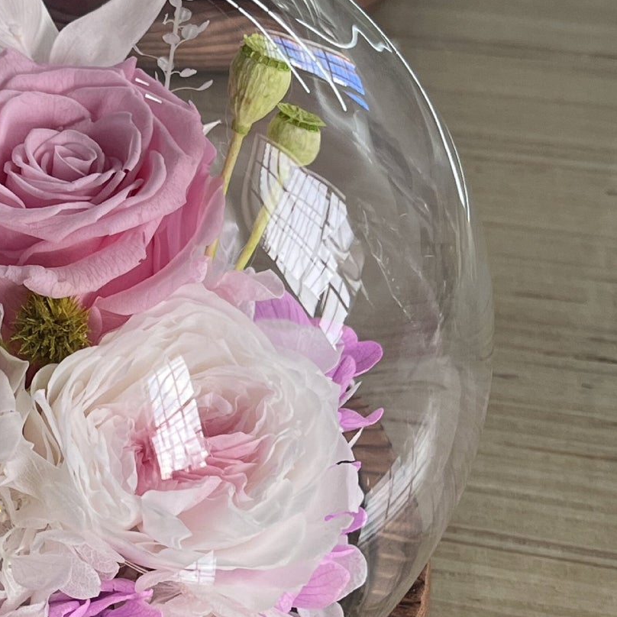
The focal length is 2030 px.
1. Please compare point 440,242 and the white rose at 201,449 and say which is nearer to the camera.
white rose at 201,449
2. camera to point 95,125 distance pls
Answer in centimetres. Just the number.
32.3
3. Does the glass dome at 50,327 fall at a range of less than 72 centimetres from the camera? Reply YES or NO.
YES
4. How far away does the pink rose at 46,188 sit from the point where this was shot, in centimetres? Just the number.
31.4
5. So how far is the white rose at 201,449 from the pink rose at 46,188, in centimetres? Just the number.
4.7
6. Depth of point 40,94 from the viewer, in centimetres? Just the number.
32.5
